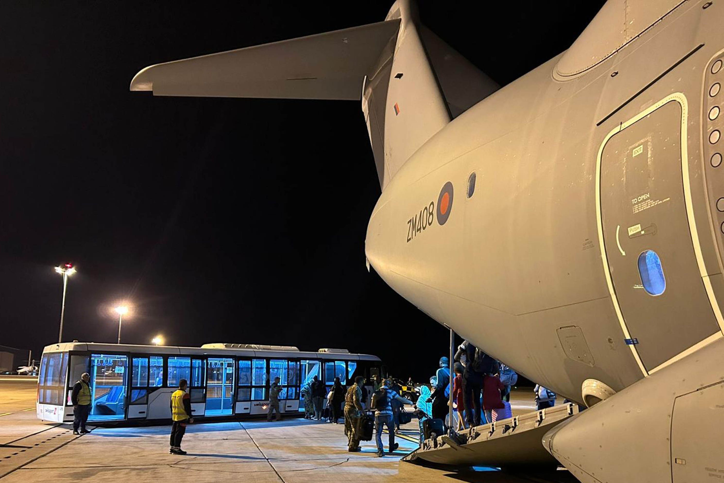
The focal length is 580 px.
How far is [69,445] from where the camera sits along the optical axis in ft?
34.6

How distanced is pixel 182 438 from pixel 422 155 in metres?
8.60

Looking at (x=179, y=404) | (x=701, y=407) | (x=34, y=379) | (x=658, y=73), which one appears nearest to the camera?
(x=701, y=407)

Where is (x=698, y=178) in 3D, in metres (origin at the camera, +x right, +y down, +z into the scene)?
(1.62, -0.30, 2.80)

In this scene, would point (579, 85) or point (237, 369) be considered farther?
point (237, 369)

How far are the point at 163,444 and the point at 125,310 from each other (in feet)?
80.5

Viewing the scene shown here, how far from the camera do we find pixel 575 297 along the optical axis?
146 inches

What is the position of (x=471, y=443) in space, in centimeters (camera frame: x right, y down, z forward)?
(121, 223, 645)

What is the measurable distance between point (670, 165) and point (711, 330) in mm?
847

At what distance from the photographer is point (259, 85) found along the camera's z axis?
8102 millimetres

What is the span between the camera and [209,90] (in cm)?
786

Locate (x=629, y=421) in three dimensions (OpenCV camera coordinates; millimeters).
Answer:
(1332, 897, 2908)

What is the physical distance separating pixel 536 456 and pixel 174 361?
1057 centimetres

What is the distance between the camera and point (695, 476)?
247 centimetres

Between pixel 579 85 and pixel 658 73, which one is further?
pixel 579 85

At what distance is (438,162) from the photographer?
18.2ft

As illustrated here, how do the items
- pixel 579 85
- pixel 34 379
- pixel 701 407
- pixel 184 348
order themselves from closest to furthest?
pixel 701 407 → pixel 579 85 → pixel 184 348 → pixel 34 379

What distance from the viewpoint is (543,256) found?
3855 mm

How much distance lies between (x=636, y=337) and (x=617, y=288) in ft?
0.98

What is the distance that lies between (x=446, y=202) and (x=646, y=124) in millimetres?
2130

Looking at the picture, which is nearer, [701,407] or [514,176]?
[701,407]

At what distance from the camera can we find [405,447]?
35.9ft

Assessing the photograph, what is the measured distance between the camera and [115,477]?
25.4 feet
